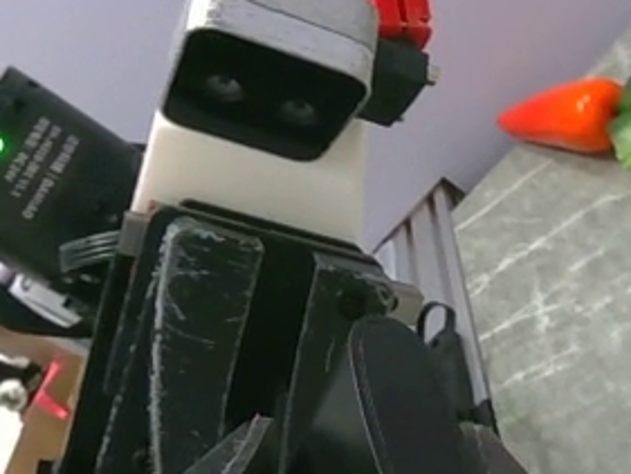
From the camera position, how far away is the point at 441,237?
69.3 cm

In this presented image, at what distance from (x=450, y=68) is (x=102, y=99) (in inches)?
10.68

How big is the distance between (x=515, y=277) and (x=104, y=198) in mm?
345

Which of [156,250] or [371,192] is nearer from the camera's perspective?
[156,250]

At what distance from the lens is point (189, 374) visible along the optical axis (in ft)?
0.660

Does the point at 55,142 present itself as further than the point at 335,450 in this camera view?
Yes

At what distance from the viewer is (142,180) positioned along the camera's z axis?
226mm

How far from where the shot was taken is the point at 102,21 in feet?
2.264

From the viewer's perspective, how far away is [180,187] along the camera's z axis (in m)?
0.225

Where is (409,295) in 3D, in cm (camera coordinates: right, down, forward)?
(2.5, 1.6, 23.3)

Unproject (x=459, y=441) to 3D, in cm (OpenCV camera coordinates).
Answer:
(1.9, 2.7, 11.4)

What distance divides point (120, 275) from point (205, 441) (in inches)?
2.02

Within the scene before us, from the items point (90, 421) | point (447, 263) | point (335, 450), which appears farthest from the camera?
point (447, 263)

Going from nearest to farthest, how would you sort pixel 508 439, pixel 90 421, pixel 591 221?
pixel 90 421, pixel 508 439, pixel 591 221

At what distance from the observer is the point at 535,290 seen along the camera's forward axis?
1.768 feet

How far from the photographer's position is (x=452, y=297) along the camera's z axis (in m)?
0.625

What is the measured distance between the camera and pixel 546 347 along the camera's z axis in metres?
0.494

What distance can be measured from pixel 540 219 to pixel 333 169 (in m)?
0.383

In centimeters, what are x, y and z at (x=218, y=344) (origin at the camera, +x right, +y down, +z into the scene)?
(-2.2, 2.5, 20.4)

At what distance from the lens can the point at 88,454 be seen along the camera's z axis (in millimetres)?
237

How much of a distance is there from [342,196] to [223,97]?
1.63 inches

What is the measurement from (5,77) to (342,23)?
0.131m

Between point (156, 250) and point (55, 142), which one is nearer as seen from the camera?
point (156, 250)
